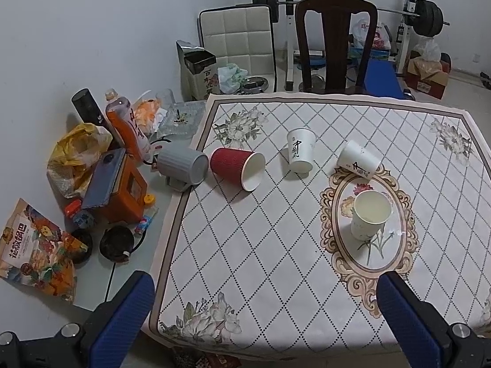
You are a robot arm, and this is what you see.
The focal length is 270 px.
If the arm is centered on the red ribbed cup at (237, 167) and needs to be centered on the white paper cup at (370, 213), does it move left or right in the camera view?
right
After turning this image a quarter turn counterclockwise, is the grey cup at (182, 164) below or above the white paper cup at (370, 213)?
below
